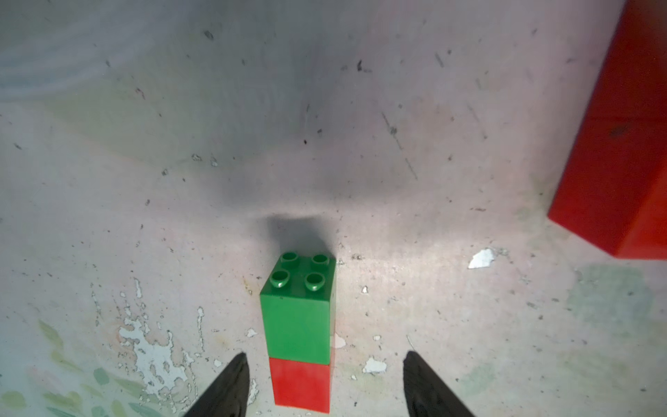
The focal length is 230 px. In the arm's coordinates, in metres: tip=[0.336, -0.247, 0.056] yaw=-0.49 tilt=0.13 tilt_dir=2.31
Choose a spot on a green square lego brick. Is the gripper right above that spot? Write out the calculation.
Green square lego brick: pixel (296, 310)
Where the gripper would land: (328, 336)
Offset right in the picture: about -0.014 m
Offset up in the picture: about 0.012 m
Picture right, in the arm's axes = (cos(yaw), sin(yaw)) = (cos(-0.49), sin(-0.49)) = (0.882, -0.471)
Picture up, in the arm's axes = (-sin(yaw), cos(yaw)) = (0.471, 0.882)
Move = offset right * picture right + offset up * picture up = -0.014 * (0.882, -0.471) + 0.012 * (0.471, 0.882) = (-0.007, 0.017) m
Goal = tip + move = (0.336, -0.247) + (-0.007, 0.017) = (0.329, -0.230) m
Distance to move = sqrt((-0.007)^2 + 0.017^2) = 0.018 m
Lined up (within 0.02 m)? 0.018 < 0.02, so yes
